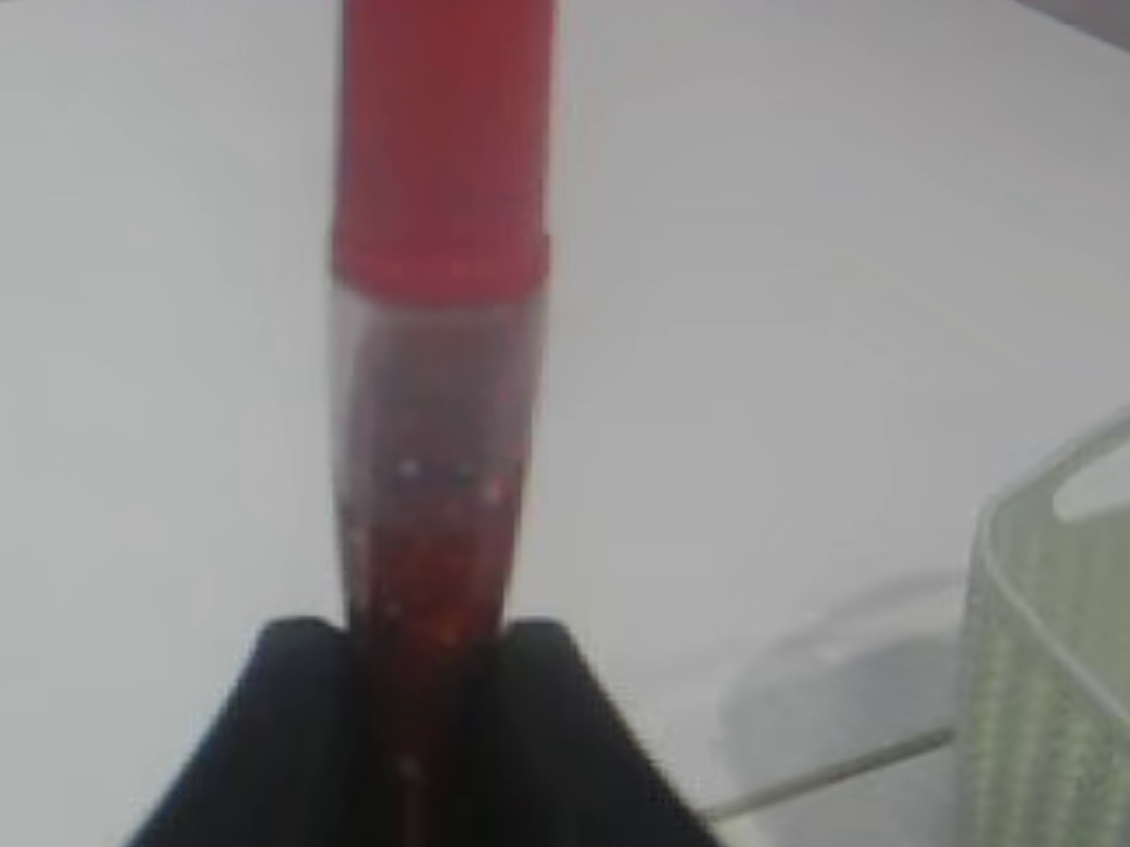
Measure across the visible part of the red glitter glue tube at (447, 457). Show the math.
Real size: about 1.2 cm
Edges: (336, 454), (525, 460)
Size in the image = sqrt((525 - 336)^2 + (460 - 454)^2) = 189 px
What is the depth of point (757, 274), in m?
0.620
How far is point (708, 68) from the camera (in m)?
0.795
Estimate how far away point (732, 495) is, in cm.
50.0
